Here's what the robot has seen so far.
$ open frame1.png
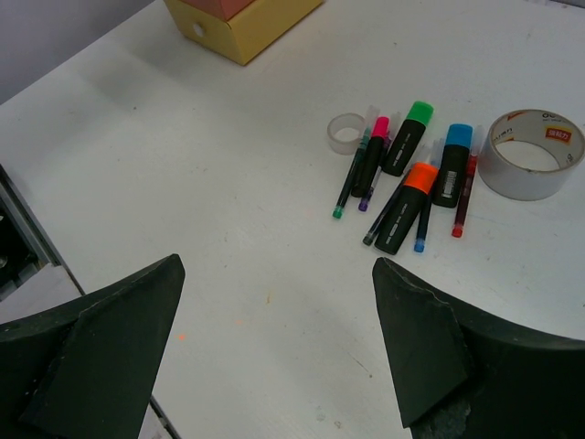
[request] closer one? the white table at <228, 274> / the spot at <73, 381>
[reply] The spot at <73, 381>.
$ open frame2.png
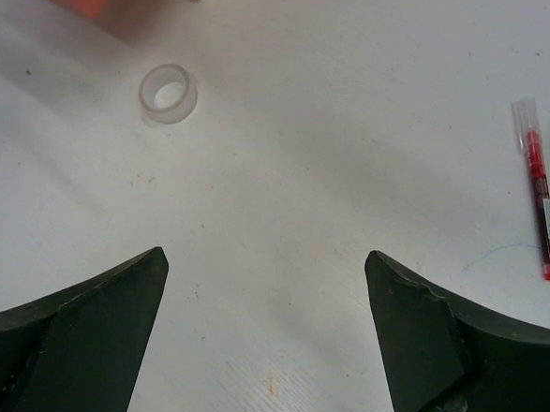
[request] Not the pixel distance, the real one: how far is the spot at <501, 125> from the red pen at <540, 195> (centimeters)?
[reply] 6.3 centimeters.
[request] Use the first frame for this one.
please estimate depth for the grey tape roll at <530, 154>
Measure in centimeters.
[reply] 38.7 centimeters.
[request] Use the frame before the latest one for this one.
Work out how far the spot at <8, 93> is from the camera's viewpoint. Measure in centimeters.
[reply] 68.1 centimeters.
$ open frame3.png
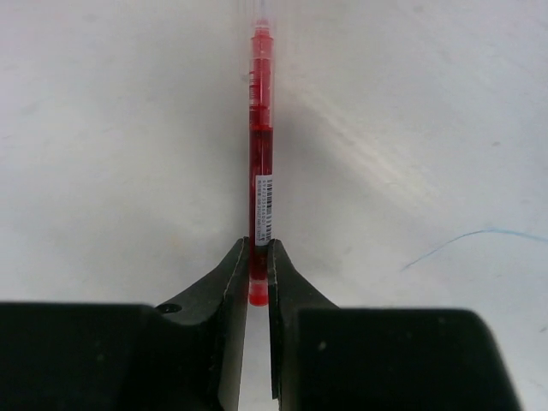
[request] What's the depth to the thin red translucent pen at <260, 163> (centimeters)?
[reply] 13.5 centimeters.
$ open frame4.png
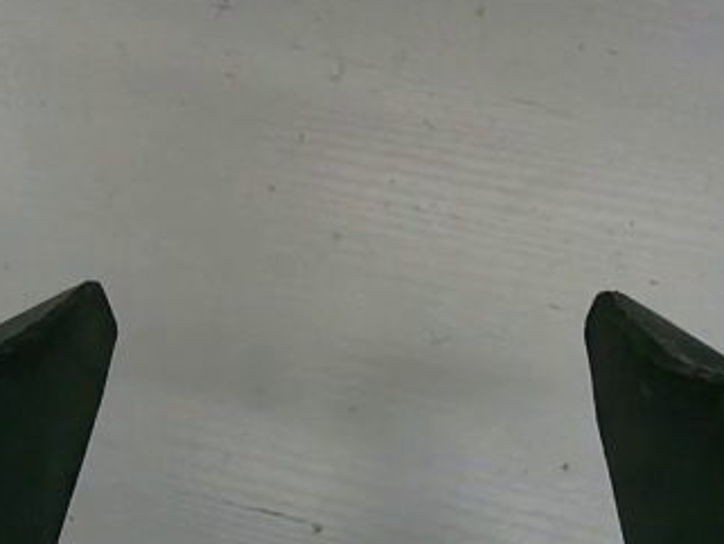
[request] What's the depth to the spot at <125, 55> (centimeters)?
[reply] 26.6 centimeters.
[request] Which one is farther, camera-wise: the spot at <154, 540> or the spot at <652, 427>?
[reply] The spot at <154, 540>.
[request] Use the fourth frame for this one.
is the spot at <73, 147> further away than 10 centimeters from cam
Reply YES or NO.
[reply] YES.
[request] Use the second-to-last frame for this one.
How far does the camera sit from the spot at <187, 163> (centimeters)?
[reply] 15.4 centimeters.
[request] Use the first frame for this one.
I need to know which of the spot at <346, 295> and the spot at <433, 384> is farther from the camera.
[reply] The spot at <346, 295>.
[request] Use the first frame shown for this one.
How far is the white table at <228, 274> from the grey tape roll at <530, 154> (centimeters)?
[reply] 35.5 centimeters.
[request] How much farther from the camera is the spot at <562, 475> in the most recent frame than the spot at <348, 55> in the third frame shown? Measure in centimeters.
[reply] 11.2 centimeters.
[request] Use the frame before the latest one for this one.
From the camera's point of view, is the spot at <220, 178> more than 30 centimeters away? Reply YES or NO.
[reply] NO.
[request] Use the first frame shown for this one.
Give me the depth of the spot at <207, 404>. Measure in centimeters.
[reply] 32.6 centimeters.
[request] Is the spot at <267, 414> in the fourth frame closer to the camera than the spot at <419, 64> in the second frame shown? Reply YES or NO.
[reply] YES.
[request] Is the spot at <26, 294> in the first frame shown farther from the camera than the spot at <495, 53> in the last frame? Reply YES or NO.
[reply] YES.
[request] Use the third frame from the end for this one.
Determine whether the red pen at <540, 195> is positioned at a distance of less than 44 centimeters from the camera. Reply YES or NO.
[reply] YES.
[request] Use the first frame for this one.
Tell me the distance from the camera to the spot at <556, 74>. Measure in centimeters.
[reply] 43.3 centimeters.
